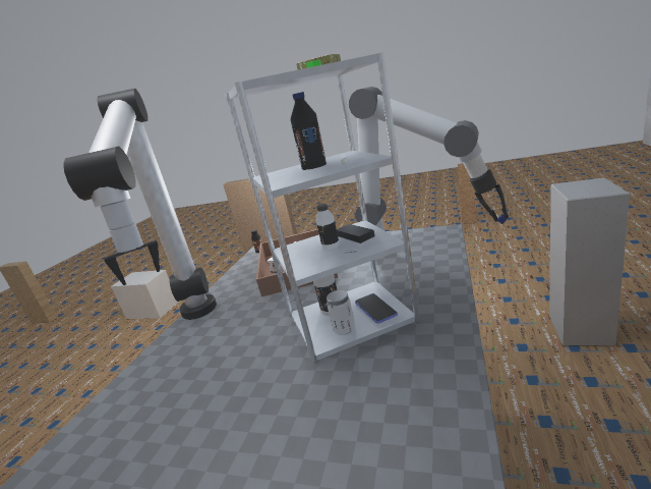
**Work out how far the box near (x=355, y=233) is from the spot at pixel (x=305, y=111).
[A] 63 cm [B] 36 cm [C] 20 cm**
B

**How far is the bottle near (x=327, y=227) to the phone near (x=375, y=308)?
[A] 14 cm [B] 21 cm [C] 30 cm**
C

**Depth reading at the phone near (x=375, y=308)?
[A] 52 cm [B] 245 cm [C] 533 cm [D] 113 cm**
D

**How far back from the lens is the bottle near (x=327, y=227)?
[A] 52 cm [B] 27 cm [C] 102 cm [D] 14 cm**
C

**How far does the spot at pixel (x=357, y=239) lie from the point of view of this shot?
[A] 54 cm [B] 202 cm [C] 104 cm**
C

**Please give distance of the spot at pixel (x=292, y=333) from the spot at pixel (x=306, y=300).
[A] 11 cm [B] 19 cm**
B

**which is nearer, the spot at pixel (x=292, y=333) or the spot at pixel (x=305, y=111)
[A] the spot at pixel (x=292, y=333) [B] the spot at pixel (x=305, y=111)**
B

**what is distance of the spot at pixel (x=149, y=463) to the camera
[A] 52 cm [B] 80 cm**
B

